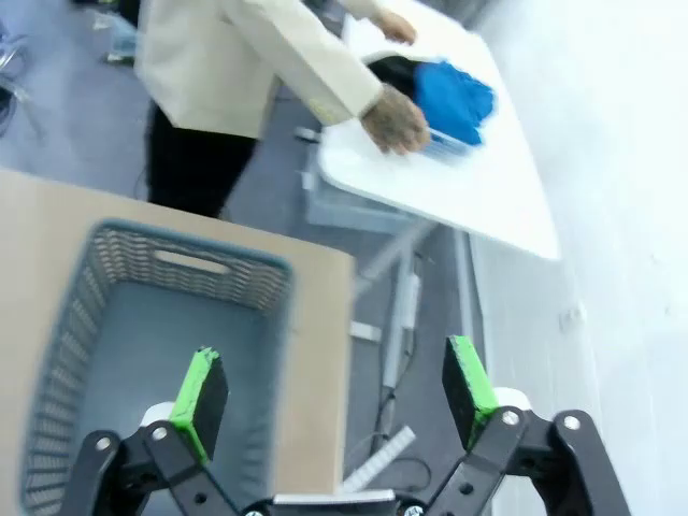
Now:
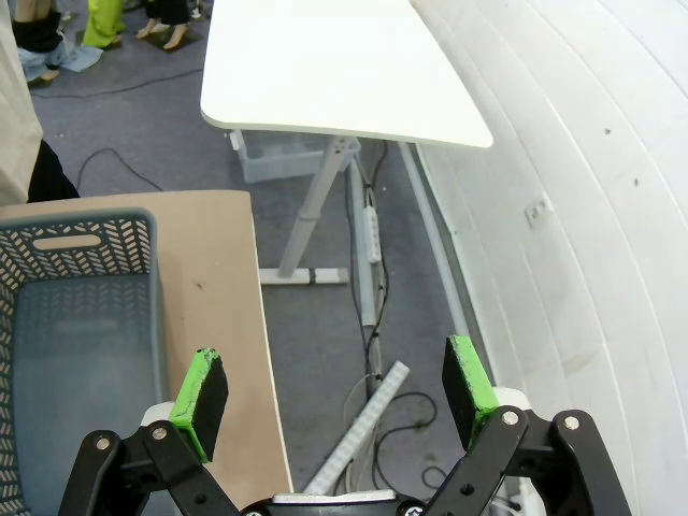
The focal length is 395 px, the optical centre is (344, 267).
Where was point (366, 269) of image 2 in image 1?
[397, 333]
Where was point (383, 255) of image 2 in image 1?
[416, 323]
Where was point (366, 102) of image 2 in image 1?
[459, 193]
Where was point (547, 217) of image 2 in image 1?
[578, 325]
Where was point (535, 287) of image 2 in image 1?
[552, 387]
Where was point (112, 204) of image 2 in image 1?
[226, 231]
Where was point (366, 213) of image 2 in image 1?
[410, 280]
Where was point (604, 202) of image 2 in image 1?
[634, 323]
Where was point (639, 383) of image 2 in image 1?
[625, 492]
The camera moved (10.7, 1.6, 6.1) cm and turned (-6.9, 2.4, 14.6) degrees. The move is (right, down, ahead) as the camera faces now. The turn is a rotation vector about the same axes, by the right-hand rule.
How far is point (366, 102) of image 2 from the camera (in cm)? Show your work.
In image 1: (459, 193)
Lens distortion: too large to triangulate
Depth by eye ≈ 70.4 cm
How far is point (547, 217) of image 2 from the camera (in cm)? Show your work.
In image 1: (578, 325)
Lens distortion: too large to triangulate
Depth by eye ≈ 119.0 cm
